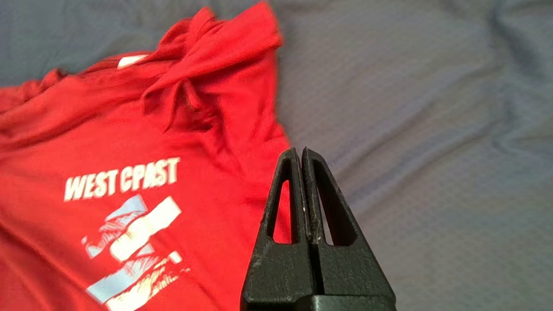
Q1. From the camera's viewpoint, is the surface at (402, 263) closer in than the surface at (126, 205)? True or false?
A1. True.

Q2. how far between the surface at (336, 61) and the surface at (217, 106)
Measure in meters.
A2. 0.125

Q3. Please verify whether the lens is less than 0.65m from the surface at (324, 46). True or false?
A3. True.

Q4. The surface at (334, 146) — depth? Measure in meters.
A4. 0.261

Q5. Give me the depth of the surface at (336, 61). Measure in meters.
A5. 0.270

